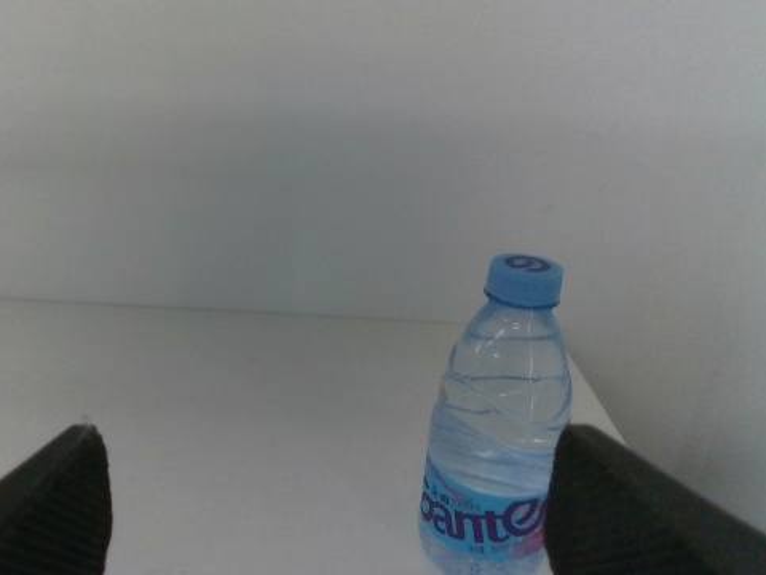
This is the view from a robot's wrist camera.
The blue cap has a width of 1.2 inches.
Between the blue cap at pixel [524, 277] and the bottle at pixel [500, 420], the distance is 2.6 inches.
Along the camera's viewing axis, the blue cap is 12.2 inches out.
